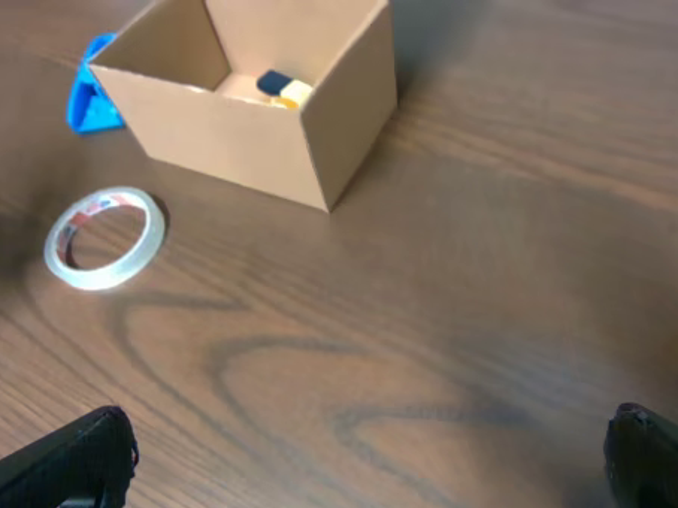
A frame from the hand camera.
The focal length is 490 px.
[request] Does a 0.15 metres opening suffice to grasp the tape roll seen at (x=120, y=196) across its width?
[A] No
[B] Yes
[reply] B
[request] How far off is the tape roll seen at (x=120, y=196) from whoever took this picture?
[A] 0.186 metres
[B] 0.085 metres
[C] 0.404 metres
[D] 0.878 metres
[reply] C
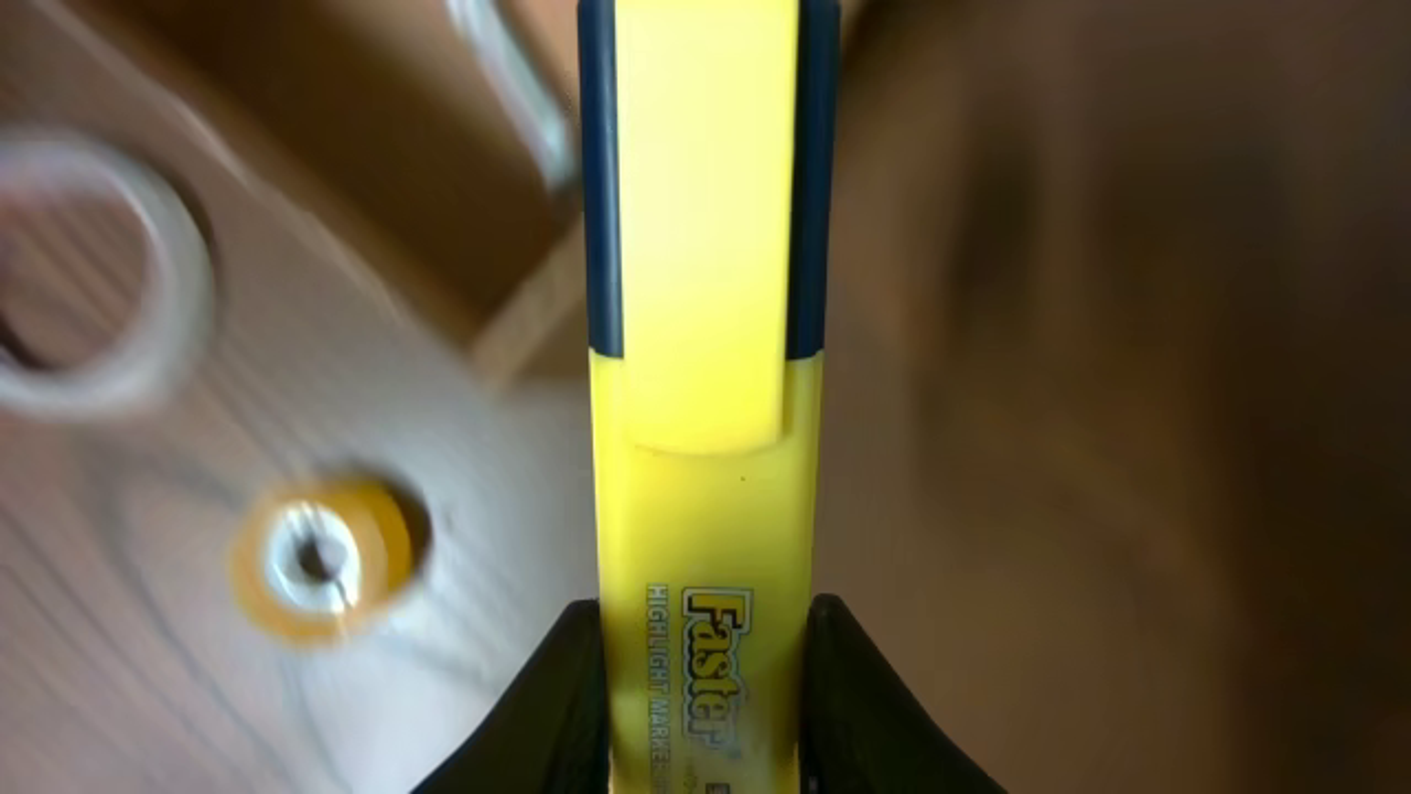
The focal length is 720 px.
[request] How far off is the yellow highlighter seen at (x=708, y=69) from whoever took this picture?
[A] 0.030 metres
[B] 0.060 metres
[reply] B
